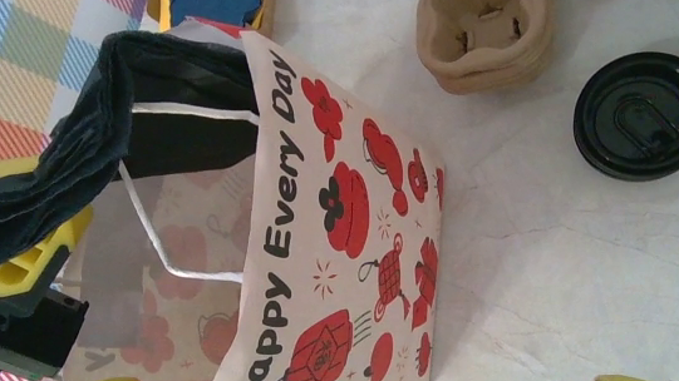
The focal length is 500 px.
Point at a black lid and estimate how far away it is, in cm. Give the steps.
Pixel: (646, 110)
Endpoints: (646, 53), (646, 179)
Size in the image = 179 - 53 = 126 px
Real size ≈ 9.1 cm
Depth = focal length * real size / size in the image = 500 * 9.1 / 126 = 36.1 cm
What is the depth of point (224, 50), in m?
0.23
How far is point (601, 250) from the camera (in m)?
0.38
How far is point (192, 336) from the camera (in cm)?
36.1
